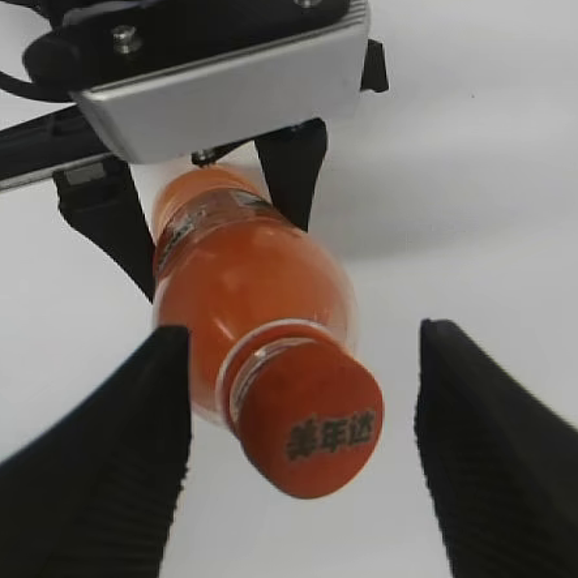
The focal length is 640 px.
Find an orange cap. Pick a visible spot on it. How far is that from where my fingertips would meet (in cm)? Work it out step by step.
Where the fingertips would meet: pixel (308, 375), depth ≈ 12.1 cm
Orange cap: pixel (309, 415), depth ≈ 11.5 cm
Forward = object depth - fingertip depth = 11.5 - 12.1 = -0.6 cm
Right of the fingertips ≈ 0.0 cm
Down from the fingertips ≈ 0.6 cm
Straight-line distance = √(forward² + right² + down²) = √((-0.6)² + 0.0² + 0.6²) = 0.8 cm
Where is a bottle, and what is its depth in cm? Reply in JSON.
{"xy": [261, 296], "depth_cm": 15.1}
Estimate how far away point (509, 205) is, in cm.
39.7
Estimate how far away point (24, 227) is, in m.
0.335
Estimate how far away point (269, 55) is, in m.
0.142
